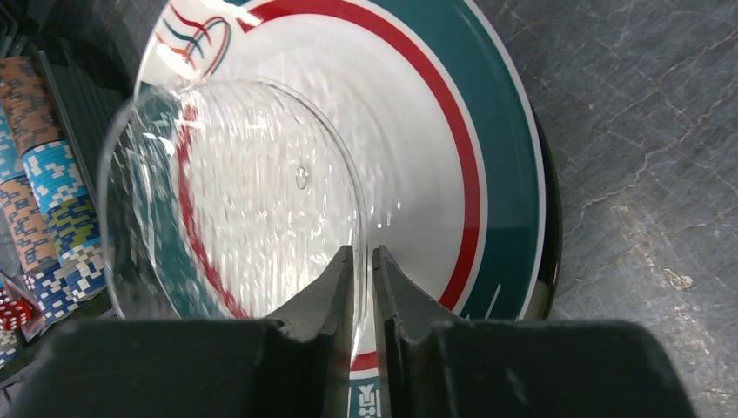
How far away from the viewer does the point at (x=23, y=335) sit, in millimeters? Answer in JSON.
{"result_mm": 341}
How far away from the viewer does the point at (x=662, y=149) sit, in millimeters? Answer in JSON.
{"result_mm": 137}
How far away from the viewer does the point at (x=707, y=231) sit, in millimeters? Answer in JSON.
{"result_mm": 134}
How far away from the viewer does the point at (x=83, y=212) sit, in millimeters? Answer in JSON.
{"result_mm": 243}
